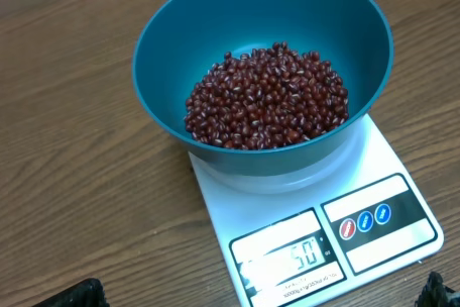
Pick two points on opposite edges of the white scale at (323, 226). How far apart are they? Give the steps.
True size ≈ 15.0 cm
Edges: (219, 244), (408, 175)
Size in pixels = √((408 − 219)² + (244 − 175)²) = 201 px
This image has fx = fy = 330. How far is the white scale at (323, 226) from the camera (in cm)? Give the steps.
Distance = focal length × true size ÷ size in pixels = 330 × 15.0 ÷ 201 = 24.6 cm
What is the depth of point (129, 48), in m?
0.370
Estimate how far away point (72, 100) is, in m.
0.341
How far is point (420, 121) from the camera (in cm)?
29.4
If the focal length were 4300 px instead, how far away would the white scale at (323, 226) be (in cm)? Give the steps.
Distance = focal length × true size ÷ size in pixels = 4300 × 15.0 ÷ 201 = 320.9 cm
